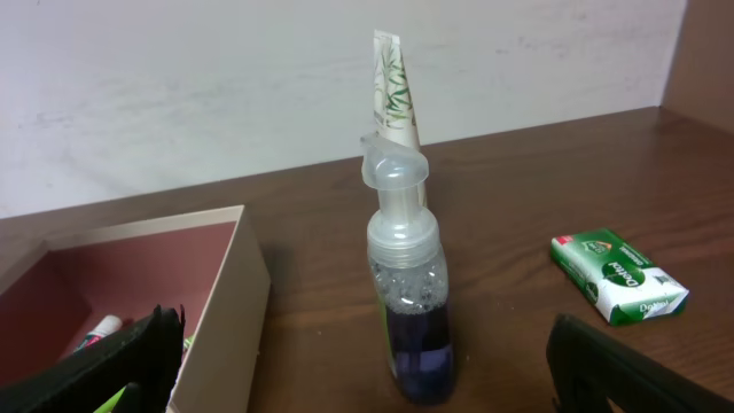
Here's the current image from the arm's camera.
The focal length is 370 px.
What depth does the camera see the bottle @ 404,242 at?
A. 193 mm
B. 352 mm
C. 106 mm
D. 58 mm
A
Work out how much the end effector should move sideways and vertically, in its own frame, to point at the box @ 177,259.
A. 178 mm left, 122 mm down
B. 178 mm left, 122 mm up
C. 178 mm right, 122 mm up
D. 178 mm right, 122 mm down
A
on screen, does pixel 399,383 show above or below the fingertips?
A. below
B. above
A
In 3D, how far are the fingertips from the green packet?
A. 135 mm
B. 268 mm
B
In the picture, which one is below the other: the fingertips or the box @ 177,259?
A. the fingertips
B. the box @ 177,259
A
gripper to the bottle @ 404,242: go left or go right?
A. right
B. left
A
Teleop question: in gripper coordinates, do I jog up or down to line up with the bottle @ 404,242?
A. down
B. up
A
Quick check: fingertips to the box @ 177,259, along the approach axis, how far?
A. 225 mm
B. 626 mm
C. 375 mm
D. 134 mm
A
